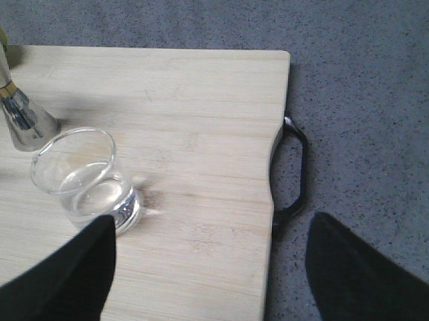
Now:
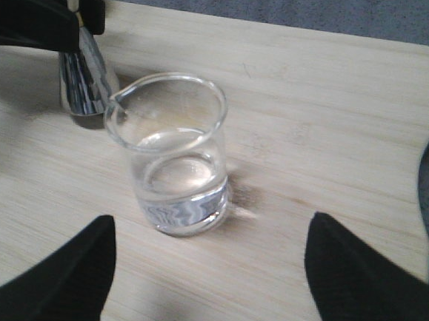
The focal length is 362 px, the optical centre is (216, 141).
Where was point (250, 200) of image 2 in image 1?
[156, 201]
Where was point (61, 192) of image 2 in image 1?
[14, 226]
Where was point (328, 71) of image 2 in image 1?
[210, 85]
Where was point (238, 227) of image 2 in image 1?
[148, 223]
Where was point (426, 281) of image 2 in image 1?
[269, 231]
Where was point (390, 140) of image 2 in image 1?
[252, 135]
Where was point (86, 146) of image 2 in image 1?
[26, 185]
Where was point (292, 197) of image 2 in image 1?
[185, 193]
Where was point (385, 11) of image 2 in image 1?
[260, 17]
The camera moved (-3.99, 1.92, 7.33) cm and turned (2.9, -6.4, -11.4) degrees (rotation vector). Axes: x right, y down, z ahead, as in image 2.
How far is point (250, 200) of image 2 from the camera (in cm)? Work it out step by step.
Same point in image 1: (156, 201)
Lens distortion: small
With the camera's turn undone = (156, 201) rotated by (-2.9, 6.4, 11.4) degrees = (184, 210)
Shift in x = 184 - 250 = -66 px
Pixels from centre = 184 - 216 = -32 px
Depth = (focal length * move right - pixels from centre * move ahead) / shift = (362 * (-3.99) - (-32) * 7.33) / (-66) = (-1444.38 - (-234.56)) / (-66) = -1209.82 / (-66) = 18.3 cm
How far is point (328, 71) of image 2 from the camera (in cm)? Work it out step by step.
Same point in image 1: (210, 85)
Lens distortion: small
With the camera's turn undone = (210, 85) rotated by (-2.9, 6.4, 11.4) degrees = (260, 107)
Shift in x = 260 - 328 = -68 px
Pixels from centre = 260 - 216 = 44 px
Depth = (focal length * move right - pixels from centre * move ahead) / shift = (362 * (-3.99) - 44 * 7.33) / (-68) = (-1444.38 - 322.52) / (-68) = -1766.9 / (-68) = 26.0 cm
